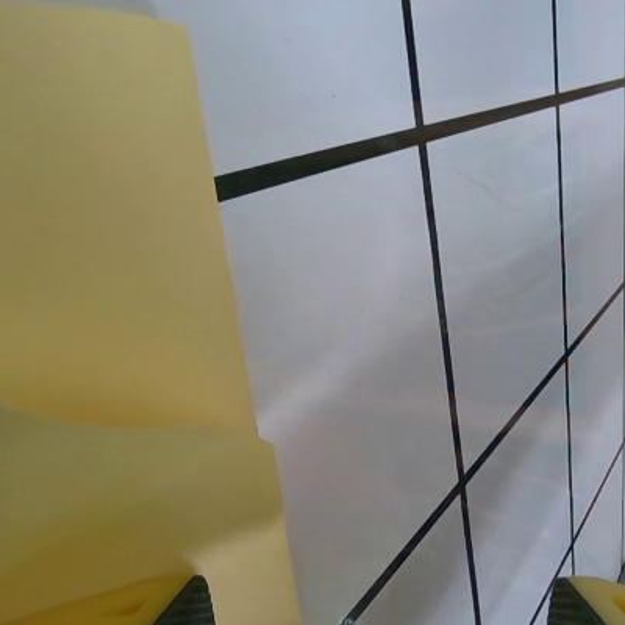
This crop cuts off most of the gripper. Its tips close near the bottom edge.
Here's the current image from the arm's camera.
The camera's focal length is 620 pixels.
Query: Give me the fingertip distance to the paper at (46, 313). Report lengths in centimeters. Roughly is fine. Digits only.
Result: 6
